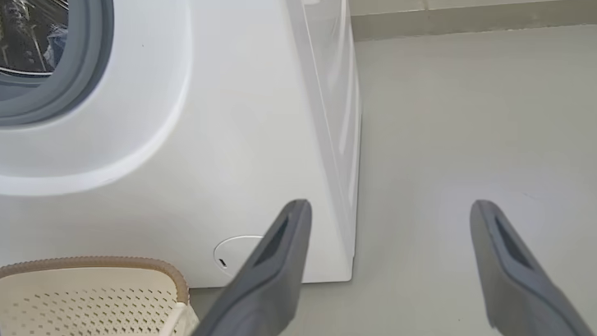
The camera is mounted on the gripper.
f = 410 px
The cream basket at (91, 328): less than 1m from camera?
yes
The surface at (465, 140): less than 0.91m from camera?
yes
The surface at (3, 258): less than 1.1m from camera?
yes
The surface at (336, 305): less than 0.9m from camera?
yes
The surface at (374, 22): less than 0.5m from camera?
no
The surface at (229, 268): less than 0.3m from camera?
no
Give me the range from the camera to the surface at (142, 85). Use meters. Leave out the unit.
0.385
